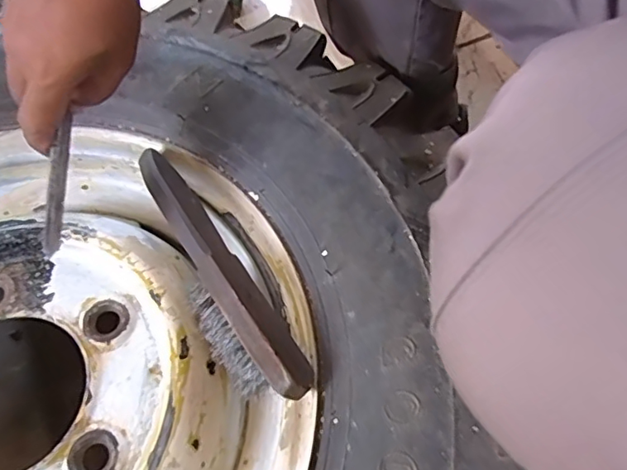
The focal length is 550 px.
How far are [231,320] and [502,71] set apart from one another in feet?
1.832

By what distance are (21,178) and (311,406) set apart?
331mm

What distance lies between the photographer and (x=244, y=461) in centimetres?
38.6

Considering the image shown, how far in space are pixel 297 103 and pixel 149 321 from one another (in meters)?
0.205

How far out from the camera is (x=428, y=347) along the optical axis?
0.338 meters

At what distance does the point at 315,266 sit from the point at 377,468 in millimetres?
141

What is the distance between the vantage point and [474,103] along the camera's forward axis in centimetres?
71.5

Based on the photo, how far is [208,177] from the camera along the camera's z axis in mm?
448

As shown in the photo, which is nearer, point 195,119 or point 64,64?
point 64,64

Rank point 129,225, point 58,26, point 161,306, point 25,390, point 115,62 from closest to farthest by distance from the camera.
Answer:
point 58,26 < point 115,62 < point 161,306 < point 129,225 < point 25,390

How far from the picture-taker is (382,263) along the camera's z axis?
37.4cm

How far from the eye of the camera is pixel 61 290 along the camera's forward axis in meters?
0.428

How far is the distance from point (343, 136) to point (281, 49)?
0.399 ft

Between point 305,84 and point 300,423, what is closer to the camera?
point 300,423

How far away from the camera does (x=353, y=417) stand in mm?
340

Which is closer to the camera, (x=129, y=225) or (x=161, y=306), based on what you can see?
(x=161, y=306)

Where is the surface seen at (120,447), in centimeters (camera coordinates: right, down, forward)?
(-13.1, 14.4, 37.1)

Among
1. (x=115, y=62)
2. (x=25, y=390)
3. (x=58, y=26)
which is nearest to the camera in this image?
(x=58, y=26)

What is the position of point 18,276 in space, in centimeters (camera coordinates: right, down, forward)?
(-23.4, 3.3, 43.3)

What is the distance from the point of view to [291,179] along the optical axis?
41.6 centimetres

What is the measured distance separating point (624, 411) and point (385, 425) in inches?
8.92

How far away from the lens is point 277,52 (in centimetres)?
47.9

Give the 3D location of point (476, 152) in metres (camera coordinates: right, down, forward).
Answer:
(0.038, -0.019, 0.128)
